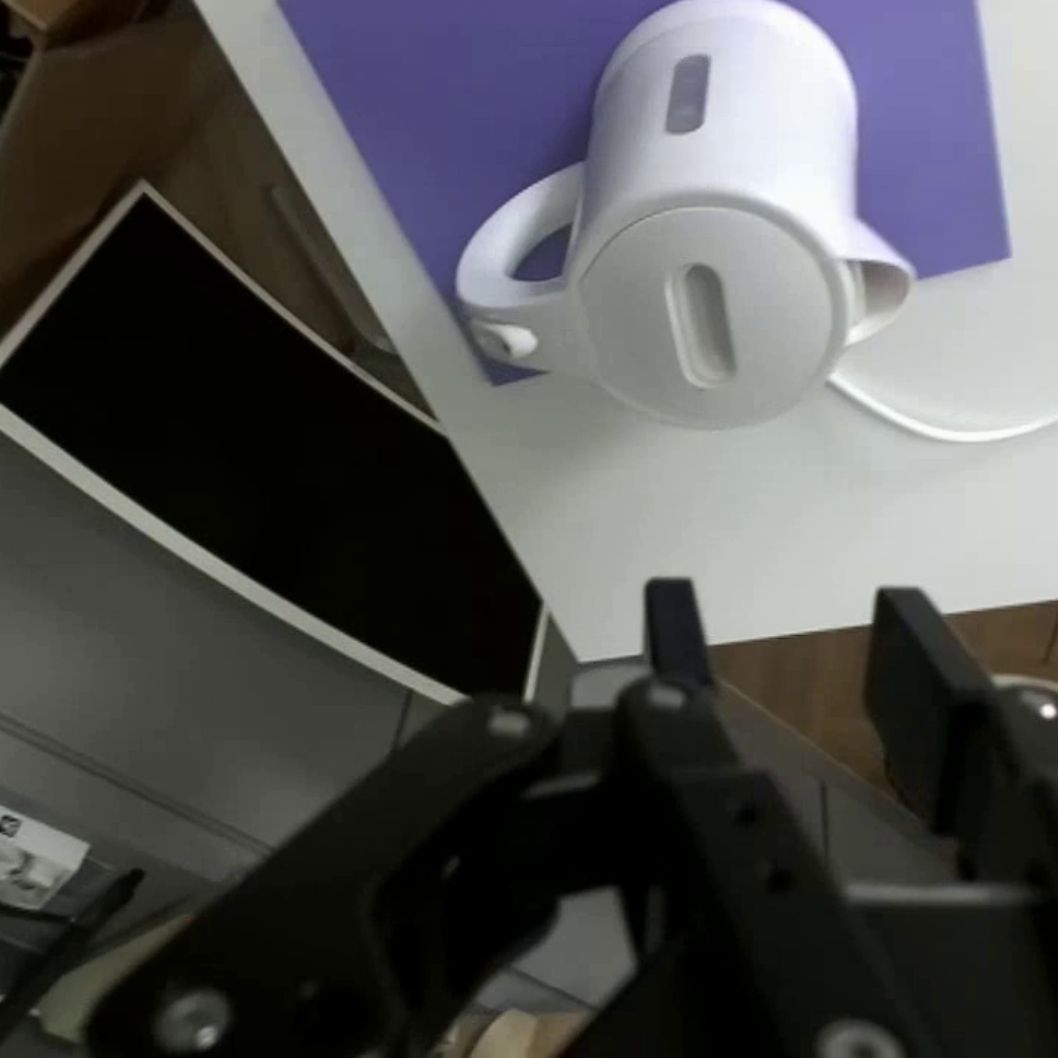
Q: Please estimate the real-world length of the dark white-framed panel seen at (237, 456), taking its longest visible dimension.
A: 735 millimetres
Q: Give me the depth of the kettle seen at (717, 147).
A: 417 millimetres
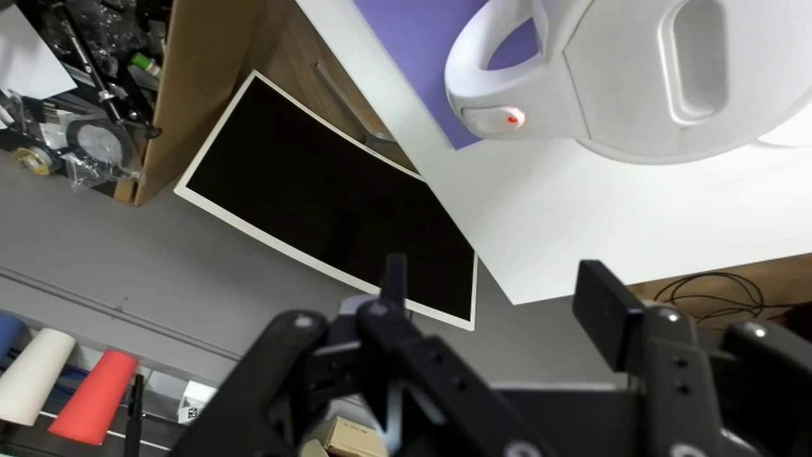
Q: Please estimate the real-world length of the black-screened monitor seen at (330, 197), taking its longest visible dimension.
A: 736 millimetres
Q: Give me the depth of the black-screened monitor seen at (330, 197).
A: 1111 millimetres
